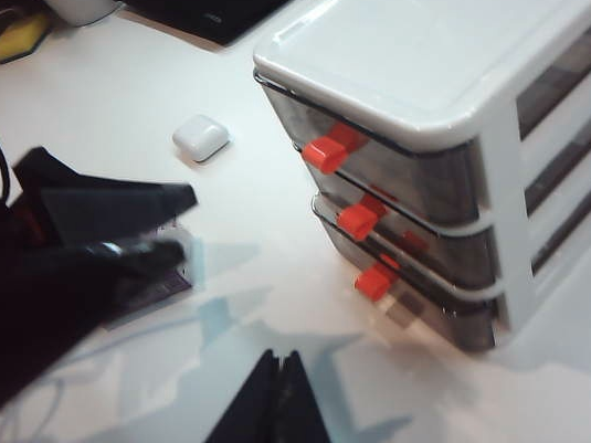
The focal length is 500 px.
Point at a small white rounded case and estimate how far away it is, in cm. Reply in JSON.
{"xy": [201, 137], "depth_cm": 47.3}
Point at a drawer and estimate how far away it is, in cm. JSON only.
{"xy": [467, 99], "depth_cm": 17.8}
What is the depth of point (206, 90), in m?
0.577
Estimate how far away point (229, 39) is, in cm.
63.6
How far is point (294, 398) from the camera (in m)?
0.083
